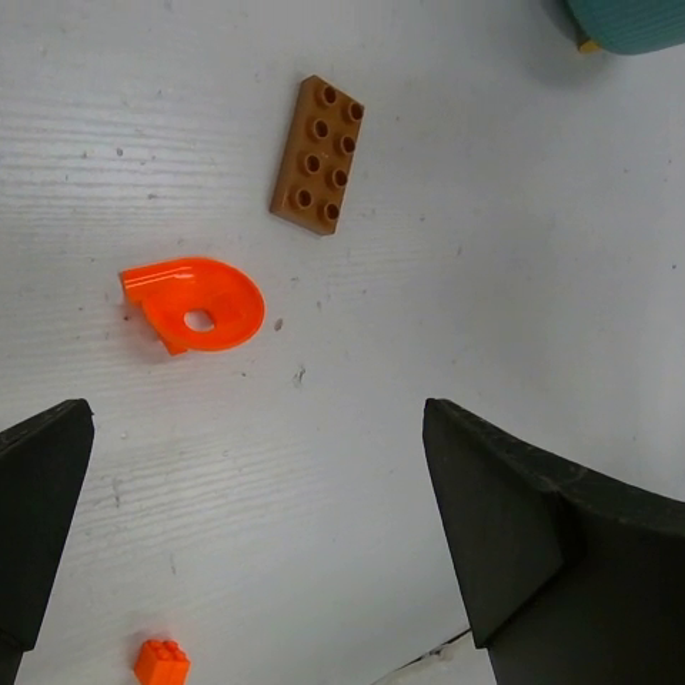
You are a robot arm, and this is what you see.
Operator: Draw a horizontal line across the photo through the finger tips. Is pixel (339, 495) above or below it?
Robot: below
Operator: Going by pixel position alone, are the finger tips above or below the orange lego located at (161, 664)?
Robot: above
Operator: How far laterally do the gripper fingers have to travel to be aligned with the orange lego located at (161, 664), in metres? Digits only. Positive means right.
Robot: -0.040
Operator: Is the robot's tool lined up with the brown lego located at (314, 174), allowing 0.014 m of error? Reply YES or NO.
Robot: NO
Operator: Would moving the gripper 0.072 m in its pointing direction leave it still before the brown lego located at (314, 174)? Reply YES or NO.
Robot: YES
